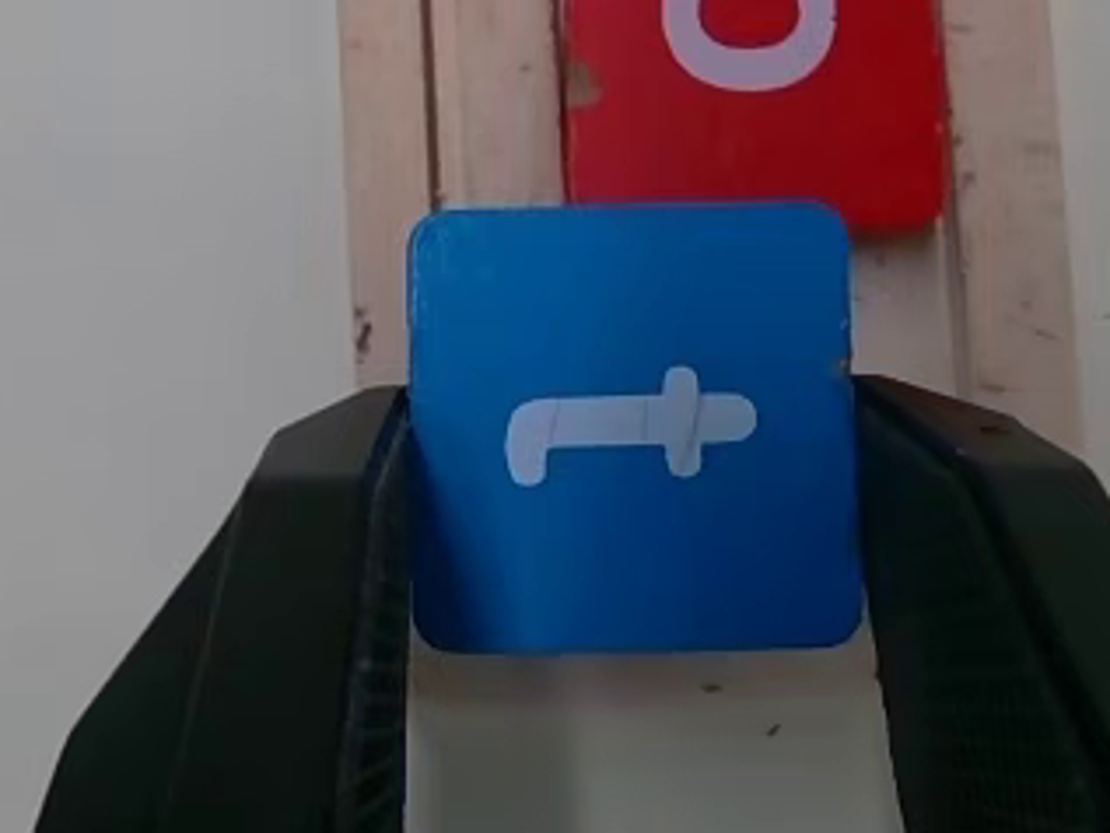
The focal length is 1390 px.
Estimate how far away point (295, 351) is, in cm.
13.3
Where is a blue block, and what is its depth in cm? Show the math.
Position in the image: (632, 397)
Endpoints: (629, 207), (638, 648)
Size in pixels = √((638 - 629)² + (648 - 207)²) = 441 px
True size ≈ 3.0 cm
Depth = focal length × true size / size in pixels = 1390 × 3.0 / 441 = 9.5 cm
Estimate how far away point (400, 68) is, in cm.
12.4
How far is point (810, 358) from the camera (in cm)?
9.4
